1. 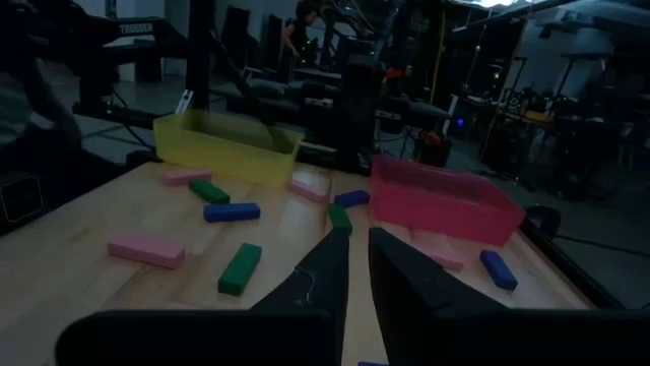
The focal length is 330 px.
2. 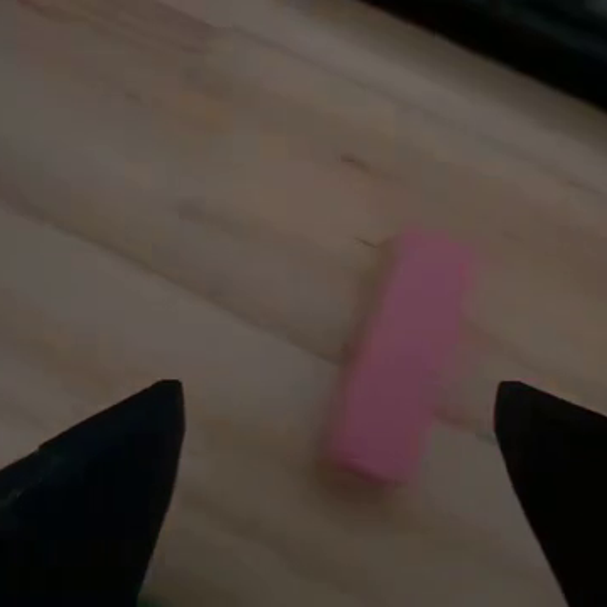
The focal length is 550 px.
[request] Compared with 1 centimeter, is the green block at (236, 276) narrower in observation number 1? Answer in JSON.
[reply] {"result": false}
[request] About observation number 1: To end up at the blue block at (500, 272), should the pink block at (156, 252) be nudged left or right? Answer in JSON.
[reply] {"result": "right"}
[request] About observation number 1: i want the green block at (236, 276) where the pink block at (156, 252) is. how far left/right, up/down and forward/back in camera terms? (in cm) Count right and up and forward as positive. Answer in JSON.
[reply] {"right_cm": -8.6, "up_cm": 2.2, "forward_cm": 0.9}
